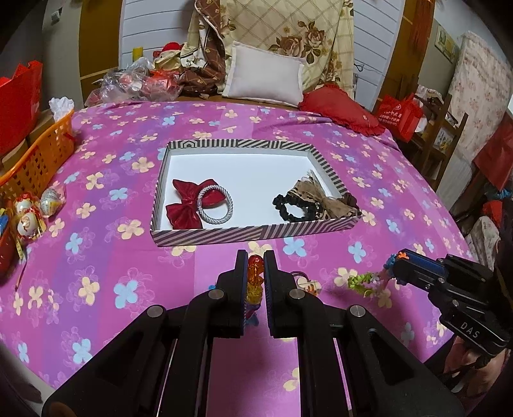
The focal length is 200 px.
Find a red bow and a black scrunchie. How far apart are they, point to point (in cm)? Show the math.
Red bow: pixel (182, 215), depth ≈ 26.2 cm
Black scrunchie: pixel (314, 209), depth ≈ 31.2 cm
Difference across the image ≈ 19.8 cm
Depth difference = 31.2 − 26.2 = 5.0 cm
Total distance = √(difference across the image² + depth difference²) = √(19.8² + 5.0²) = 20.4 cm
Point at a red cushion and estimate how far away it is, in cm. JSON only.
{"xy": [328, 100], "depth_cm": 78.2}
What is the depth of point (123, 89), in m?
0.617
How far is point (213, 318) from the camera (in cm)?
6.9
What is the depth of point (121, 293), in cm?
19.0
